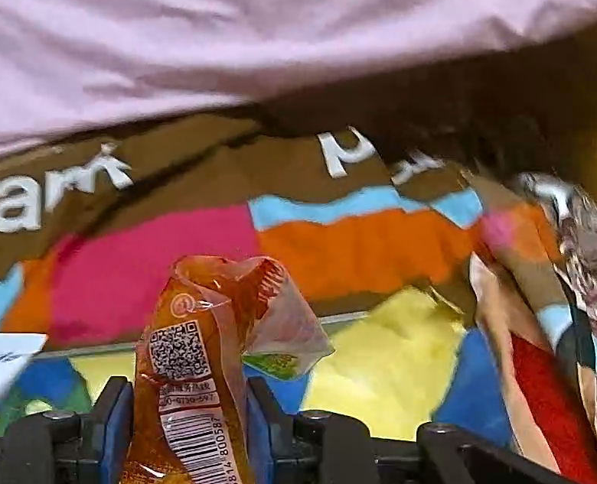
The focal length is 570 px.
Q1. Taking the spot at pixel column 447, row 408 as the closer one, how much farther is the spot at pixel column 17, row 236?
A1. Roughly 14.5 centimetres.

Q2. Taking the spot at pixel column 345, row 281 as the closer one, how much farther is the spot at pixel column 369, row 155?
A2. Roughly 9.9 centimetres.

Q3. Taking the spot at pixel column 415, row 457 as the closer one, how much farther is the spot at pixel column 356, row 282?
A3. Roughly 26.2 centimetres.

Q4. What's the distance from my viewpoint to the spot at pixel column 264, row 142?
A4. 48.3 centimetres or so.

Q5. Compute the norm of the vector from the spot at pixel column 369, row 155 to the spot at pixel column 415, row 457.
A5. 37.8 centimetres

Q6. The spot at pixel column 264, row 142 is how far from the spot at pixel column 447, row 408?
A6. That's roughly 29.2 centimetres.

